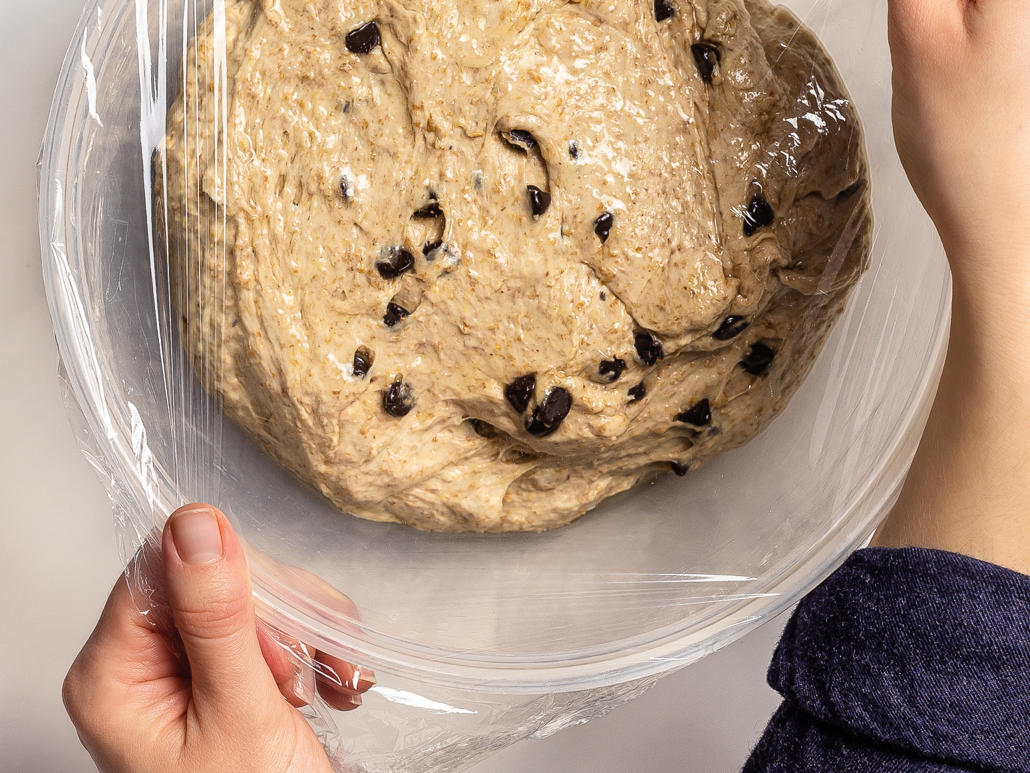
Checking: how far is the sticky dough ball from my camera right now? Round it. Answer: 45cm
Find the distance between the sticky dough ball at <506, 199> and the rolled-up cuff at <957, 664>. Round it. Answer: 18cm
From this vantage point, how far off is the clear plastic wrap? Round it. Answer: 50cm
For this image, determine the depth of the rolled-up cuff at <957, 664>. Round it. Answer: 42cm
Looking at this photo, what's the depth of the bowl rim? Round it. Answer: 46cm
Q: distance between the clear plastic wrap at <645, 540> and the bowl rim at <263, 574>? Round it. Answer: 12cm
